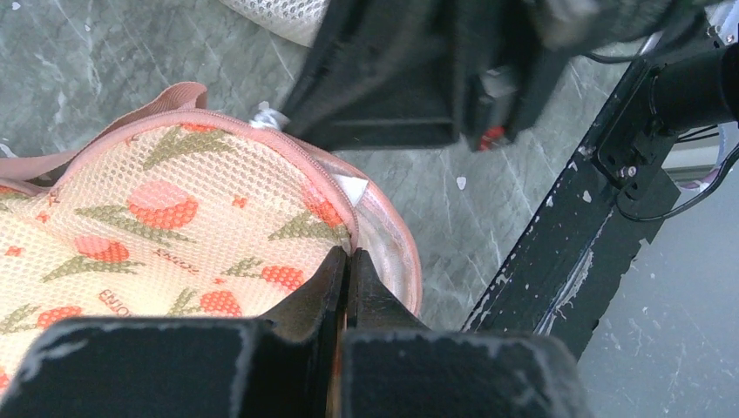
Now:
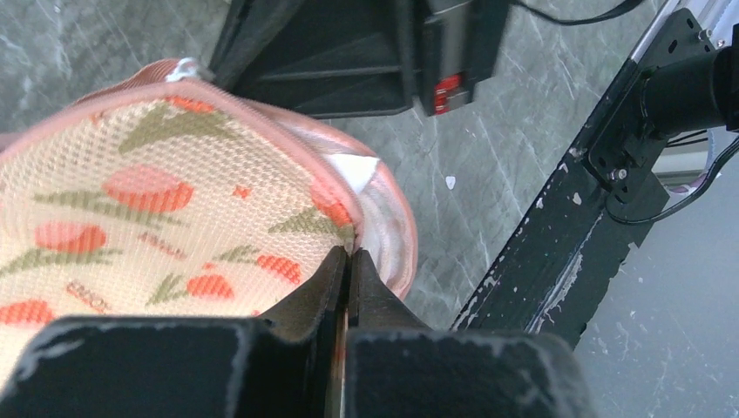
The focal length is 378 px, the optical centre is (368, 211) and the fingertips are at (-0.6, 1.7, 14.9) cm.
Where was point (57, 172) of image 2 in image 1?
[97, 188]
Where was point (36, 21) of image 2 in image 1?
[68, 40]
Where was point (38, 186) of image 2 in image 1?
[81, 200]
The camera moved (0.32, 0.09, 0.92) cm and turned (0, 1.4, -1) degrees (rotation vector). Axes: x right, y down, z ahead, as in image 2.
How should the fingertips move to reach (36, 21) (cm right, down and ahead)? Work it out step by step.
Same point in image 1: (68, 40)
Lens distortion: small
Without the rotation = (68, 40) rotated by (0, -1.4, 1) degrees = (56, 31)
Disparity in x = 56 − 36 = 20 px
Pixels from centre = 56 − 368 = -312 px
Depth = (focal length × move right − pixels from centre × move ahead) ÷ disparity = (378 × 0.32 − (-312) × 0.92) ÷ 20 = (120.96 − (-287.04)) ÷ 20 = 408 ÷ 20 = 20.4 cm
Right of the camera ≈ -18.2 cm
Down from the camera ≈ -10.4 cm
Offset = (right, down, depth) − fingertips = (-18.2, -10.4, 20.4) − (-0.6, 1.7, 14.9) = (-17.6, -12.1, 5.5) cm
If I closed now, would that point be between the fingertips? no
